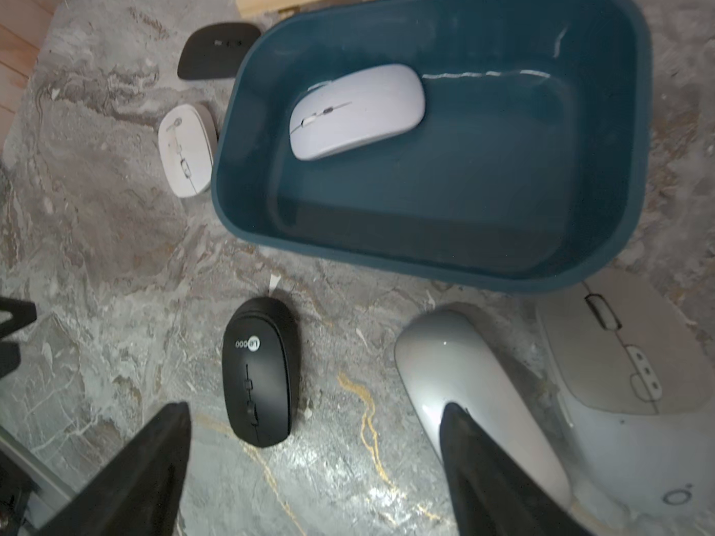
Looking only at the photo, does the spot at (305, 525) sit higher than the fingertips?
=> No.
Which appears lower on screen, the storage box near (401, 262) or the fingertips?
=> The fingertips.
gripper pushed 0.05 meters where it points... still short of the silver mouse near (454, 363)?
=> Yes.
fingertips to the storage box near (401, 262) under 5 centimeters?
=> No.
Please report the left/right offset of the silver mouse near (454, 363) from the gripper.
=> Right: 83 millimeters.
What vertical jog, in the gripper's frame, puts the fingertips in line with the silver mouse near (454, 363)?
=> Down: 73 millimeters.
